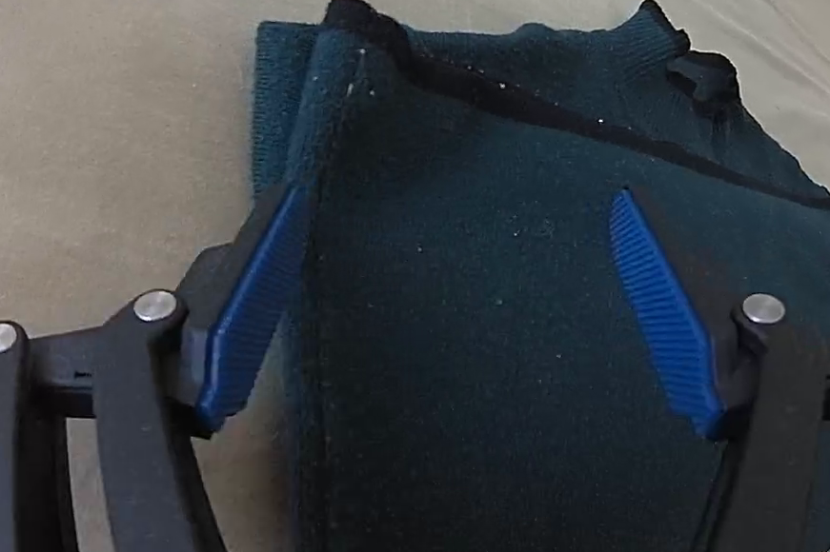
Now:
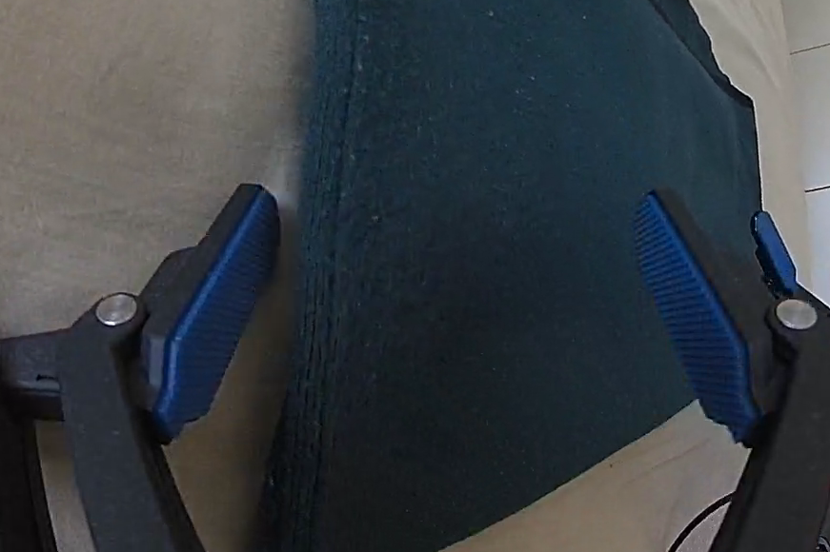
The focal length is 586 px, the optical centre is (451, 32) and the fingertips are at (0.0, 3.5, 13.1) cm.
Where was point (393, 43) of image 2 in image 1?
[369, 397]
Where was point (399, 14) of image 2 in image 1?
[375, 359]
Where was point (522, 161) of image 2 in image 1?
[554, 455]
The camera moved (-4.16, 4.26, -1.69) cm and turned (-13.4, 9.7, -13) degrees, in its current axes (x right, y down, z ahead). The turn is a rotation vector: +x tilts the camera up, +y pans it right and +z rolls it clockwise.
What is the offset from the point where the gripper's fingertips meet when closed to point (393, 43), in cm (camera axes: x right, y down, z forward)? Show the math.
Match in image 1: (369, 397)
Lens distortion: too large to triangulate
Depth by eye ≈ 14.7 cm
Right of the camera = (x − centre x) × depth / focal length = (393 − 451) × 14.7 / 586 = -1.5 cm
Down from the camera = (y − centre y) × depth / focal length = (43 − 32) × 14.7 / 586 = 0.3 cm
From the fingertips = (right, down, depth) − fingertips = (-1.5, 0.3, 14.7) − (0.0, 3.5, 13.1) = (-1.5, -3.2, 1.6) cm
Between the fingers? no
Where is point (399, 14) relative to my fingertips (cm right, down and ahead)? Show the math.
Match in image 1: (375, 359)
Lens distortion: too large to triangulate
Depth by eye ≈ 15.1 cm
Right of the camera = (x − centre x) × depth / focal length = (399 − 451) × 15.1 / 586 = -1.3 cm
Down from the camera = (y − centre y) × depth / focal length = (14 − 32) × 15.1 / 586 = -0.5 cm
From the fingertips = (right, down, depth) − fingertips = (-1.3, -0.5, 15.1) − (0.0, 3.5, 13.1) = (-1.3, -4.0, 2.0) cm
Between the fingers? no
